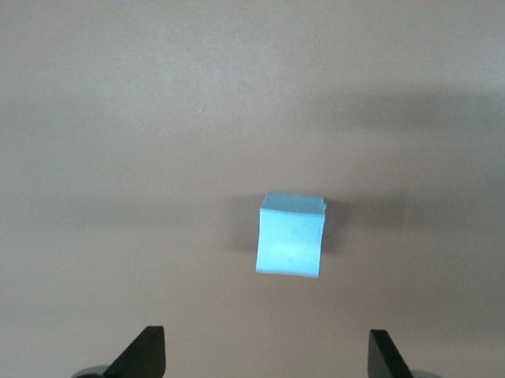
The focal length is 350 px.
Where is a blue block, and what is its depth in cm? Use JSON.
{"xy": [290, 238], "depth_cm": 31.5}
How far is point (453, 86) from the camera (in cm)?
31.2
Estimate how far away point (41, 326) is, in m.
0.435
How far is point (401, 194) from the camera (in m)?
0.348
